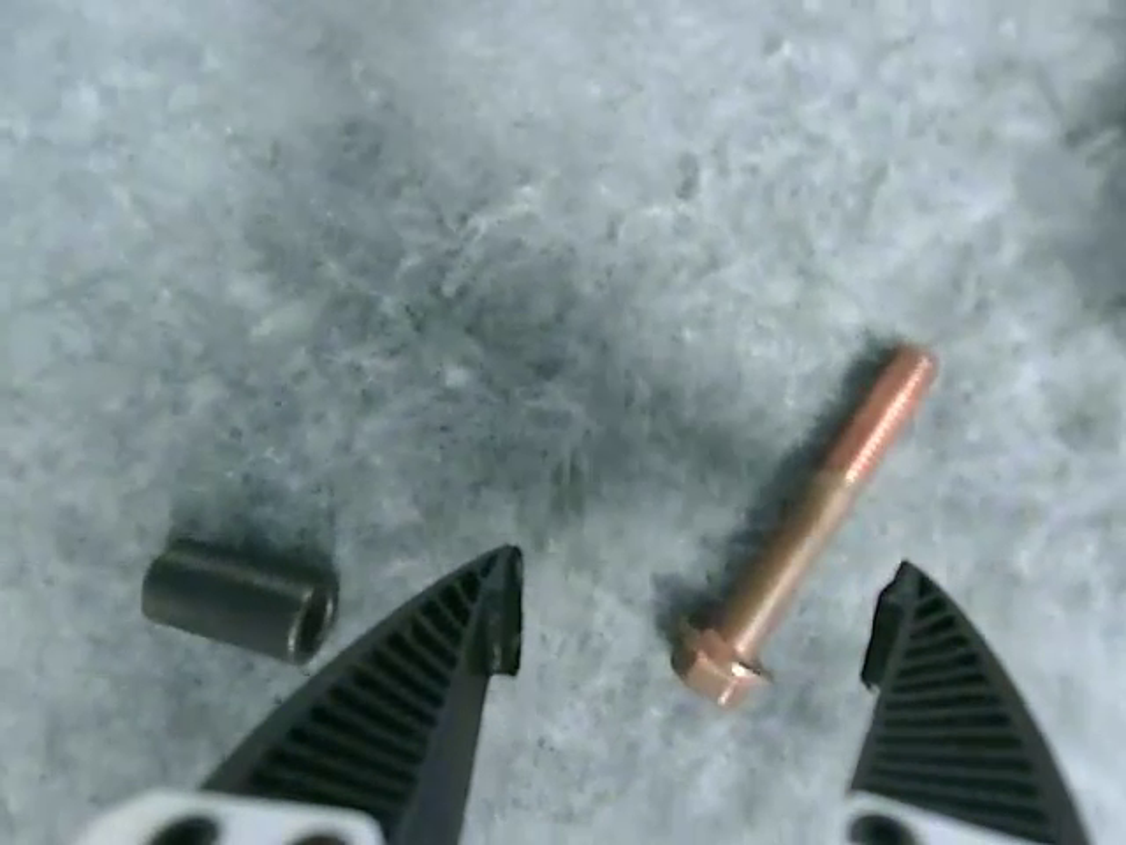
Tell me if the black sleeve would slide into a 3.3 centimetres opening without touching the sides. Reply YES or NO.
YES
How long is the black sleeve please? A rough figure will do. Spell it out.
Four centimetres
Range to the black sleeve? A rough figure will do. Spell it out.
Fifteen centimetres
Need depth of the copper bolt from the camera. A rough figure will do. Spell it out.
Fifteen centimetres
